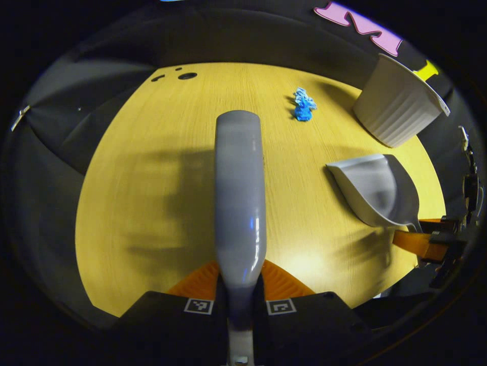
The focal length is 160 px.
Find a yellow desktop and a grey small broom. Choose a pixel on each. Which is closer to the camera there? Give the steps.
Yellow desktop: at (145, 168), depth ≈ 20.8 cm
Grey small broom: at (240, 188), depth ≈ 10.3 cm
Comparison: 10.3 < 20.8
Closer: grey small broom
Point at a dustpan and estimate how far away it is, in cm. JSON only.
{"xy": [376, 190], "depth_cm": 22.4}
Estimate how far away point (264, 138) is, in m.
0.247
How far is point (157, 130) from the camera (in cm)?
23.7
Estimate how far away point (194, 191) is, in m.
0.199
